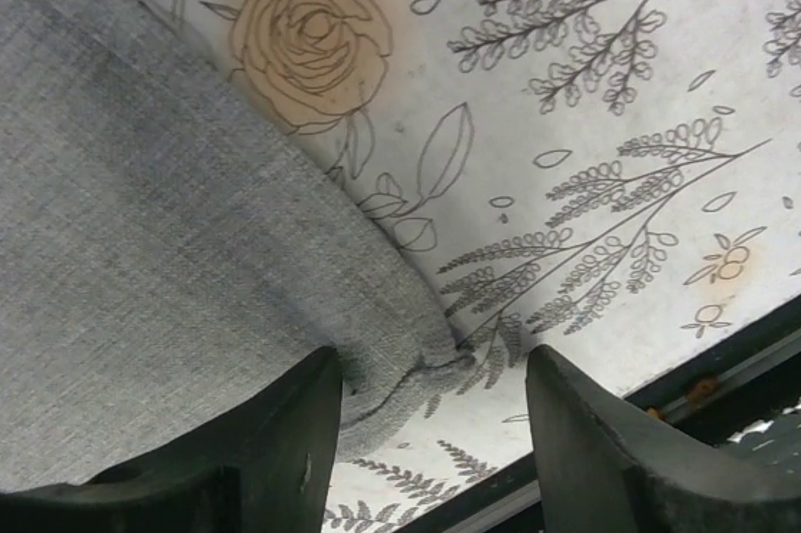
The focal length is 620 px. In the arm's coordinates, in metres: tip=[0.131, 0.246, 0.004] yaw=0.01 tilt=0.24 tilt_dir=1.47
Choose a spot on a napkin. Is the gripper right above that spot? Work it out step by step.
Napkin: at (40, 221)
Where the gripper would land: (435, 356)
Gap right in the image ≈ -0.080 m
Gap up in the image ≈ 0.042 m
Image right, in the arm's axes = (cos(yaw), sin(yaw)) = (cos(0.01), sin(0.01)) = (1.000, 0.010)
Image up, in the arm's axes = (-sin(yaw), cos(yaw)) = (-0.010, 1.000)
Move = gap right × image right + gap up × image up = -0.080 × (1.000, 0.010) + 0.042 × (-0.010, 1.000) = (-0.080, 0.041) m
Target = tip + move = (0.131, 0.246) + (-0.080, 0.041) = (0.051, 0.287) m
Length of the move = √((-0.080)² + 0.041²) = 0.090 m
Lined up (within 0.02 m)? 0.090 ≥ 0.02, so no
